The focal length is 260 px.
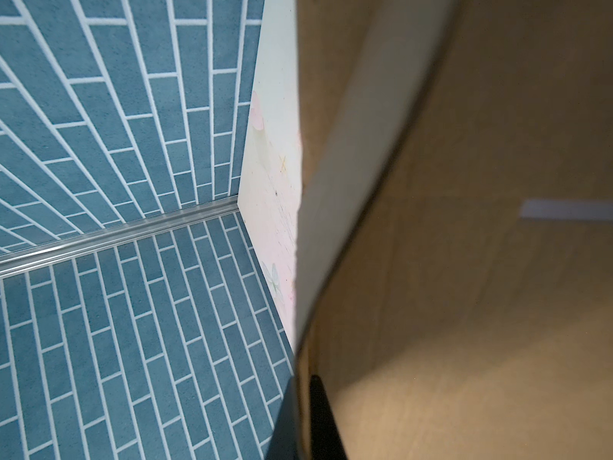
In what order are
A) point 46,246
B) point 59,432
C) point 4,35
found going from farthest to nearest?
1. point 46,246
2. point 59,432
3. point 4,35

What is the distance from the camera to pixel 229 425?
547 mm

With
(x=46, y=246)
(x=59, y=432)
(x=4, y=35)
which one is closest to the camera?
(x=4, y=35)

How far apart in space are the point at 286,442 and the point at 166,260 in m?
0.66

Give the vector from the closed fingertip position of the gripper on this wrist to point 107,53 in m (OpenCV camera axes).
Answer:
(-0.219, -0.238, 0.201)

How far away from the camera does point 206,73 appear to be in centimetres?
36.7

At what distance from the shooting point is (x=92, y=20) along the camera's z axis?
263mm

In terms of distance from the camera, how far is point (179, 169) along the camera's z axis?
51.8 cm

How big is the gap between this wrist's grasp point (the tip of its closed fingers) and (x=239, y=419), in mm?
593

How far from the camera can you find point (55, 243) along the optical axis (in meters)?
0.55

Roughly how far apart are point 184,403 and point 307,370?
23.56 inches

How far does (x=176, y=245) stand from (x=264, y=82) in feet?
1.52

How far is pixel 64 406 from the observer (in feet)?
1.56

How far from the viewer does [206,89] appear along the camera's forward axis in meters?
0.39

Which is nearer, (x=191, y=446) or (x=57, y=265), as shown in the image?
(x=191, y=446)

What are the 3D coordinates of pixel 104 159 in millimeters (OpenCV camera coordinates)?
(-325, -106, 415)

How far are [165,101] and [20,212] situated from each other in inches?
12.93

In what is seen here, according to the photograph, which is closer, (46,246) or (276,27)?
(276,27)

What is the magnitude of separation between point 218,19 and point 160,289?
20.52 inches

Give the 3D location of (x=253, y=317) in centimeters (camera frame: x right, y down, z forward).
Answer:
(-13.2, 20.7, 64.1)

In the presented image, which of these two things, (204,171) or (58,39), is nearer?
(58,39)

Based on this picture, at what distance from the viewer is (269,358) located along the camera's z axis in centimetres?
61.8

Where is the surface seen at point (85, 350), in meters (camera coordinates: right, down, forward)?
(-0.457, 0.232, 0.515)

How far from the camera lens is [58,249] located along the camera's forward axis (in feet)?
1.80

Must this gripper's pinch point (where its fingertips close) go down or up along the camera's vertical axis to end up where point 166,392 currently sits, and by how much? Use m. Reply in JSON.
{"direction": "down", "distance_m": 0.270}
